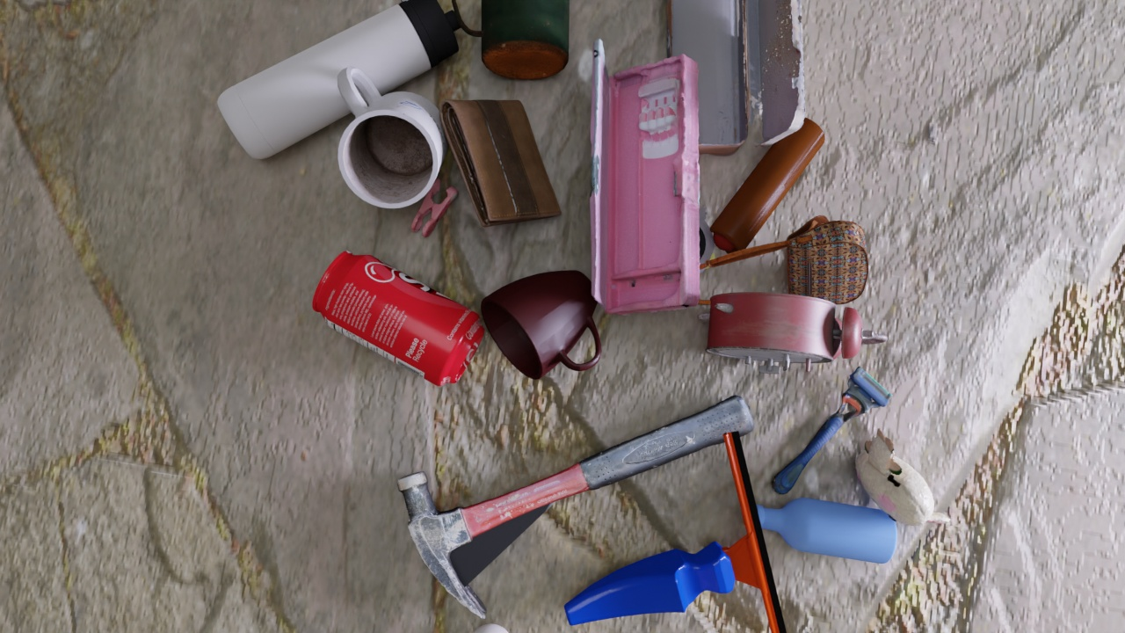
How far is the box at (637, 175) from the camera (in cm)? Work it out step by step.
Endpoints: (644, 65), (644, 311)
Actual span ≈ 21.8 cm
Apparent span = 311 − 65 = 246 px
Focal length ≈ 810 px
Depth = focal length × actual span ÷ apparent span = 810 × 21.8 ÷ 246 = 71.8 cm
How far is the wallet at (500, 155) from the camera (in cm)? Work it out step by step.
Endpoints: (476, 100), (520, 221)
Actual span ≈ 11.9 cm
Apparent span = √((520 − 476)² + (221 − 100)²) = 129 px
Depth = focal length × actual span ÷ apparent span = 810 × 11.9 ÷ 129 = 74.7 cm
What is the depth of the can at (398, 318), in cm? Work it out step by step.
Endpoints: (322, 275), (473, 356)
Actual span ≈ 15.4 cm
Apparent span = √((473 − 322)² + (356 − 275)²) = 171 px
Depth = focal length × actual span ÷ apparent span = 810 × 15.4 ÷ 171 = 72.9 cm
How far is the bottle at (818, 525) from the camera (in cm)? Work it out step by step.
Endpoints: (759, 518), (897, 539)
Actual span ≈ 12.6 cm
Apparent span = √((897 − 759)² + (539 − 518)²) = 140 px
Depth = focal length × actual span ÷ apparent span = 810 × 12.6 ÷ 140 = 72.9 cm
